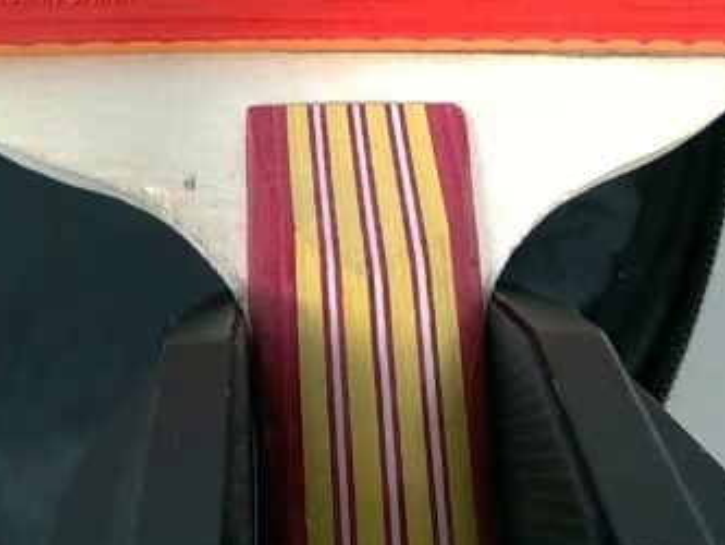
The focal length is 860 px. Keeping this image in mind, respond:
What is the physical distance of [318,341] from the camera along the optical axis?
8.5cm

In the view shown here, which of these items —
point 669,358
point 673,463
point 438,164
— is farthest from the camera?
point 669,358

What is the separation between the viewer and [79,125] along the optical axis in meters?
0.096

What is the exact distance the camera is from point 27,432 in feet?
0.503

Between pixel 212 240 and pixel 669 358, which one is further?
pixel 669 358

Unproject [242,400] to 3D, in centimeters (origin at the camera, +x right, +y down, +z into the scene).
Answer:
(-1.1, 1.1, 7.6)

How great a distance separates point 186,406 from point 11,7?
56 mm

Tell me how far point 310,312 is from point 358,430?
1.2 centimetres

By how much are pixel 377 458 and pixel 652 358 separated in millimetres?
82

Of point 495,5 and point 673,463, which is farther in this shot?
point 495,5

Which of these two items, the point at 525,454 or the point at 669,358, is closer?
the point at 525,454

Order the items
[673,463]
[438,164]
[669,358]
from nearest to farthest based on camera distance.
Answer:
[673,463]
[438,164]
[669,358]

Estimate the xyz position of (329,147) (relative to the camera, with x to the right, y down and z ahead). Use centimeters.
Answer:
(-0.4, -1.4, 9.6)

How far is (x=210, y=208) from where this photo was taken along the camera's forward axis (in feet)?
0.310

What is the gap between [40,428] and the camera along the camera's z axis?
154mm

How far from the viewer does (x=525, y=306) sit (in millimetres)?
88

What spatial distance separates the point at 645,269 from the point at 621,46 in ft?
0.185

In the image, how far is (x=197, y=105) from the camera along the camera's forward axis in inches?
3.85

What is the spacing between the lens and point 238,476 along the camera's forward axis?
0.223ft

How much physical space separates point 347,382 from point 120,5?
52 mm

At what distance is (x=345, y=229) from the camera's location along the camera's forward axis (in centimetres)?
9.0

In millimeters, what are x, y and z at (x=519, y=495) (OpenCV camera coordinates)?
(14, 20, 78)
